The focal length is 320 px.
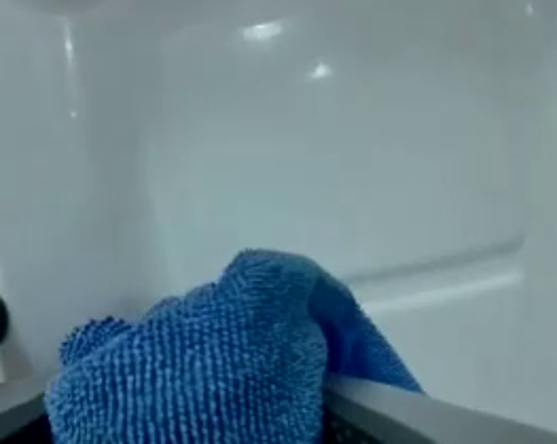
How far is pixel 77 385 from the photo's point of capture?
0.063 metres

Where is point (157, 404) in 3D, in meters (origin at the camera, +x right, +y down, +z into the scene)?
(-0.026, 0.043, 0.064)

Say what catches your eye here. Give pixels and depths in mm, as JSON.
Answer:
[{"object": "cloth", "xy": [193, 421], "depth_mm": 66}]

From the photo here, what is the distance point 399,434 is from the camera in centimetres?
7.0

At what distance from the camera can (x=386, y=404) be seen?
0.270ft

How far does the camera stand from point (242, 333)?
0.251 feet

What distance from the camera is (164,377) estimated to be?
6.7 centimetres

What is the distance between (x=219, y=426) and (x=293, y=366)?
25 mm

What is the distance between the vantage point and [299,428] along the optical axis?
0.258 feet

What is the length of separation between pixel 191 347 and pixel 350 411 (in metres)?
0.047

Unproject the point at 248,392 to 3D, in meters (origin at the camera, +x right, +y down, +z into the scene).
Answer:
(-0.006, 0.041, 0.073)

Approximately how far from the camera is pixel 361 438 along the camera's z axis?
0.074 meters

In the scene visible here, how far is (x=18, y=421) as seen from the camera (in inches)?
2.14

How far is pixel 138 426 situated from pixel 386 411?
0.206 feet
